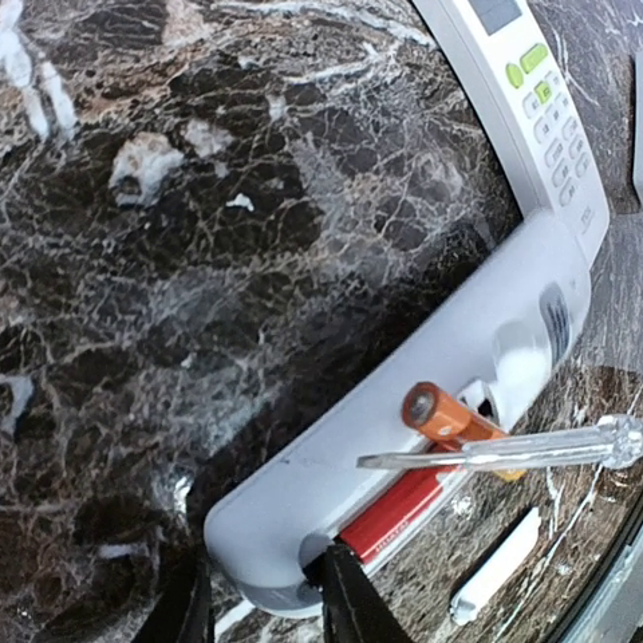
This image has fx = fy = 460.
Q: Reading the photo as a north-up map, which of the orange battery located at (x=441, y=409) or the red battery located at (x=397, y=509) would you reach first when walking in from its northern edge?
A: The orange battery.
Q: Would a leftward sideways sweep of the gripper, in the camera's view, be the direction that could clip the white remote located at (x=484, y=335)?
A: No.
